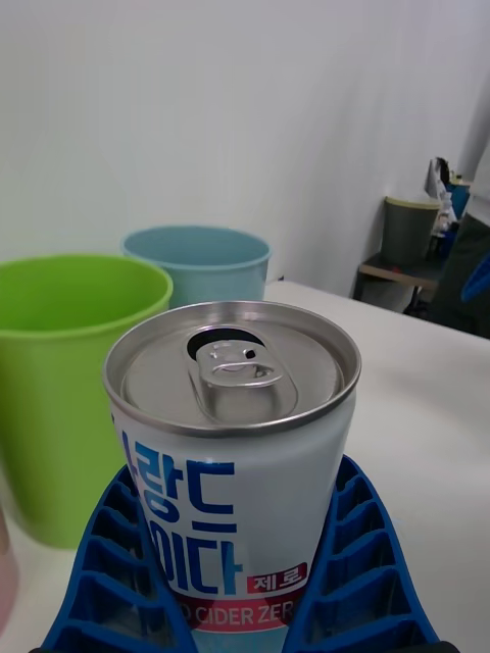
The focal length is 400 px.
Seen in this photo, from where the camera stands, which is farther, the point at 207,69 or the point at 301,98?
the point at 301,98

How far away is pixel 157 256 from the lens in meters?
0.490

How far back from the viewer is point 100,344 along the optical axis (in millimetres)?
268

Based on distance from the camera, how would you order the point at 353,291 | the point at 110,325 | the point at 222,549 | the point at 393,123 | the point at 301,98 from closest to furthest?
the point at 222,549, the point at 110,325, the point at 301,98, the point at 393,123, the point at 353,291

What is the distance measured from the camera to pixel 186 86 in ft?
1.813

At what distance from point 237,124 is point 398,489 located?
23.27 inches

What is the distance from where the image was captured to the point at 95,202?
49.7cm

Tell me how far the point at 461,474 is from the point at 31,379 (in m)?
0.444

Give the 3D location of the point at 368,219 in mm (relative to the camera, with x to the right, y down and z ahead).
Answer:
(431, -377, 1384)

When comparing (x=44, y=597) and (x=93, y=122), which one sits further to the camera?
(x=93, y=122)

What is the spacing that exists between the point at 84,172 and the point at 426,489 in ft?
1.725

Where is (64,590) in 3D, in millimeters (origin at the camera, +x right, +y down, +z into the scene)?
(-144, 212, 321)

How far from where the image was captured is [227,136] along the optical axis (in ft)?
2.149

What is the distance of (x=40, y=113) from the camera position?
16.14 inches

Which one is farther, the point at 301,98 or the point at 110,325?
the point at 301,98

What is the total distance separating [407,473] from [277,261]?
0.596 meters

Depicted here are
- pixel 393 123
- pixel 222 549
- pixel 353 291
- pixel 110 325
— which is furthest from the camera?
pixel 353 291

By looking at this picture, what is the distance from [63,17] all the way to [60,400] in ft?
1.266

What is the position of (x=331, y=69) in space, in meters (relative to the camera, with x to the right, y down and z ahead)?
(0.189, -0.557, 0.855)

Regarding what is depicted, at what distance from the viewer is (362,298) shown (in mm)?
1546

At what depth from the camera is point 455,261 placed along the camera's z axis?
3.463 feet

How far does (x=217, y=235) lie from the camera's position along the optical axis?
505mm

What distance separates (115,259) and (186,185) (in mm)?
282
